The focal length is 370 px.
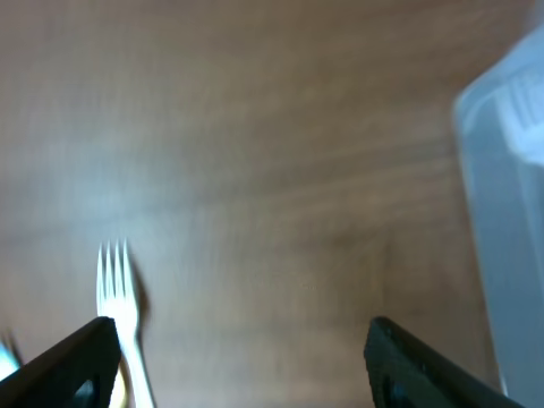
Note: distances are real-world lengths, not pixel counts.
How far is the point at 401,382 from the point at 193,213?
0.190 meters

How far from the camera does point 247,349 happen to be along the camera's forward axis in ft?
0.804

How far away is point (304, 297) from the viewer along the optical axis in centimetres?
24.4

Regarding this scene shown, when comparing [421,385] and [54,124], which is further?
[54,124]

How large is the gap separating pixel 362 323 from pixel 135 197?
0.174 meters

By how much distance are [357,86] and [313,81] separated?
29 mm

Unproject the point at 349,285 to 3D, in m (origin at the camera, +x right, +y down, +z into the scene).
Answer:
(0.050, 0.053, 0.243)

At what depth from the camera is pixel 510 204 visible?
24.0 cm

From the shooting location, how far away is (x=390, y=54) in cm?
24.4

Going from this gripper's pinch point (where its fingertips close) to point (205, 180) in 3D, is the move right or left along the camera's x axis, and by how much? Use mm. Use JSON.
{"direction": "left", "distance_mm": 37}

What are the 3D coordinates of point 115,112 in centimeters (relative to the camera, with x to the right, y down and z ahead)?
(-11.0, -6.4, 25.0)

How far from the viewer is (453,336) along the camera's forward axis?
24.1 centimetres

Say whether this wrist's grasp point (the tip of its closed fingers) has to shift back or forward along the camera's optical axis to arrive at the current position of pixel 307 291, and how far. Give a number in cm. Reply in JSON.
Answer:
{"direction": "forward", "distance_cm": 14.9}

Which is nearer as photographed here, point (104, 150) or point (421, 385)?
point (421, 385)

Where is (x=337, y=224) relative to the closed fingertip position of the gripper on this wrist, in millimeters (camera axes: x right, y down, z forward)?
(50, -20, 149)

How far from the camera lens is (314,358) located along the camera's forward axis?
9.59 inches

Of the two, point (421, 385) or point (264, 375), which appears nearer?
point (421, 385)

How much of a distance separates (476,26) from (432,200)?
0.375 ft

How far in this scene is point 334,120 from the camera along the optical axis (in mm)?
245

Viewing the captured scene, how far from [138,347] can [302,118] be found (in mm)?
192

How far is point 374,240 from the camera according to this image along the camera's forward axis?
0.243 meters

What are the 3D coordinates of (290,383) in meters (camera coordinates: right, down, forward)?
(0.012, 0.119, 0.244)

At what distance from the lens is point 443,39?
24.3cm

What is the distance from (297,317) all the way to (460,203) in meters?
0.128

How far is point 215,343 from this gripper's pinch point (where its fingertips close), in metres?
0.165
